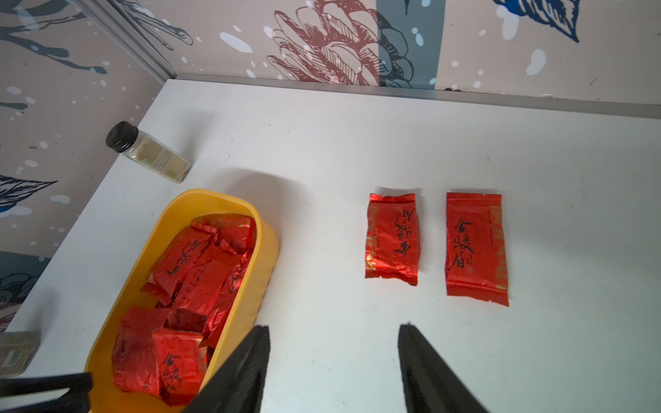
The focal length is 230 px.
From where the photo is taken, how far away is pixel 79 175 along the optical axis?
1.602 ft

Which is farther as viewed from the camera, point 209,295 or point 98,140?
point 98,140

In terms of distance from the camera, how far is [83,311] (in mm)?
373

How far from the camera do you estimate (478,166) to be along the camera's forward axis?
0.28 meters

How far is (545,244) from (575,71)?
0.689 feet

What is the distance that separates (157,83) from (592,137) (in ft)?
2.65

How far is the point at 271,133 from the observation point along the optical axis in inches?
15.37

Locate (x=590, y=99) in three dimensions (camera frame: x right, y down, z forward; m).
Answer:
(0.323, -0.121, 0.287)

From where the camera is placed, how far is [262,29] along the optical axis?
0.39 m

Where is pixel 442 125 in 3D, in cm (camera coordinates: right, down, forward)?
(14.9, -9.9, 31.1)

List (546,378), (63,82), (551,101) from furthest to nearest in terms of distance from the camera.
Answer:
(63,82)
(551,101)
(546,378)

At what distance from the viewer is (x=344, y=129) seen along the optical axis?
35.2 centimetres

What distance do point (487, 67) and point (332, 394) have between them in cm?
42.4

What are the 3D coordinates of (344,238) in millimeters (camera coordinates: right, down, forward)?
(17, 40, 293)

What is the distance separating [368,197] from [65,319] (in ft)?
1.72

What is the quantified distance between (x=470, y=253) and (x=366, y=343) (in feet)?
0.46

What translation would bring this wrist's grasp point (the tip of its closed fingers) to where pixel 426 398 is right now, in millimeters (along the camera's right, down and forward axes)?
(28, 4, -25)

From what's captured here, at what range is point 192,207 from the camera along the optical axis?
1.033 ft

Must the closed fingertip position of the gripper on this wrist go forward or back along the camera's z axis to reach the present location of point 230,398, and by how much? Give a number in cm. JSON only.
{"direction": "back", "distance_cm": 3.3}

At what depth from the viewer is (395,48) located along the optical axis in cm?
33.7

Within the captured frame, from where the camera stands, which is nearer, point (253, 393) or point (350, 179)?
point (253, 393)

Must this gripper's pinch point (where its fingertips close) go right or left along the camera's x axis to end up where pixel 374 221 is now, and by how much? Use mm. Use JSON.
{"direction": "right", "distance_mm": 49}

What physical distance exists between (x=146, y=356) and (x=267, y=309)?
0.13 metres

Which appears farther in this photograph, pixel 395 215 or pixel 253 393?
pixel 395 215

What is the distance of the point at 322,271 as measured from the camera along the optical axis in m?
0.29

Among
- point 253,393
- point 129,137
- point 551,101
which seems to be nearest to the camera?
point 253,393

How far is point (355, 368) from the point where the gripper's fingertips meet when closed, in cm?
18.4
